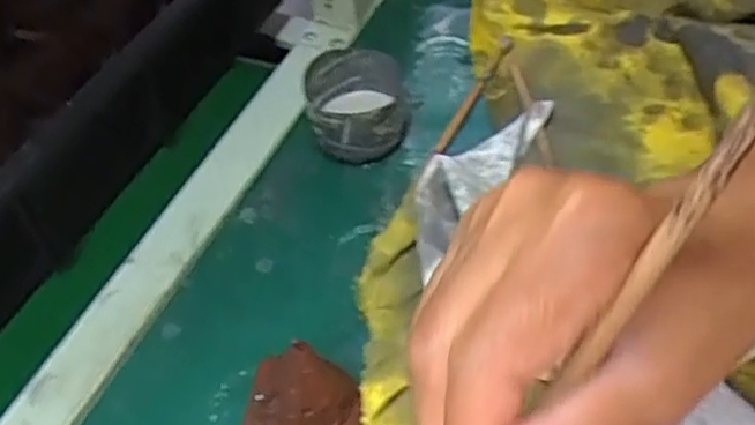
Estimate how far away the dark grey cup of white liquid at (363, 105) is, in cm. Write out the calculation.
Opposite edges: (357, 47), (357, 163)
Physical span: about 8.0 cm
Span in the image = 163 - 47 = 116 px
Focal length: about 760 px
Distance from the camera = focal length * physical span / span in the image = 760 * 8.0 / 116 = 52.4 cm
